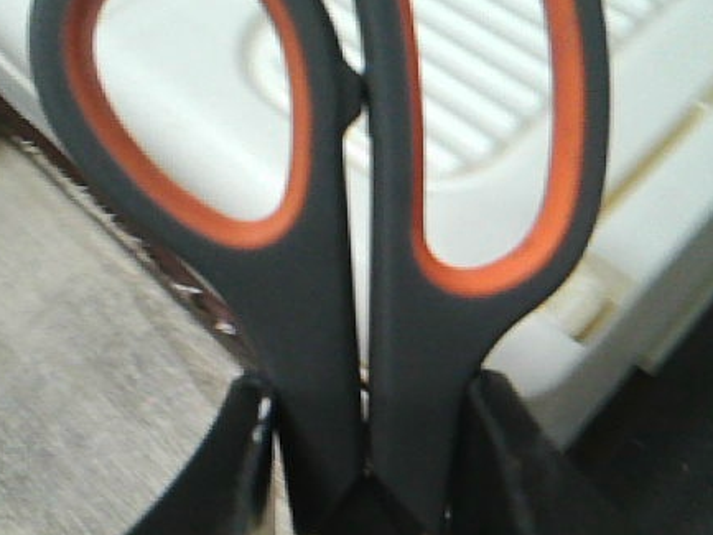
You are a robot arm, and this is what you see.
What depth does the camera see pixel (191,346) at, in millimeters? approximately 350 millimetres
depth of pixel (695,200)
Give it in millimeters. approximately 215 millimetres
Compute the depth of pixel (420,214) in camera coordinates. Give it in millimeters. approximately 108 millimetres
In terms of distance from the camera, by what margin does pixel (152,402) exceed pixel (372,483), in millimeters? approximately 222 millimetres
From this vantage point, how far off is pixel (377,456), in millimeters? approximately 113 millimetres
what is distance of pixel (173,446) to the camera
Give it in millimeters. approximately 328 millimetres
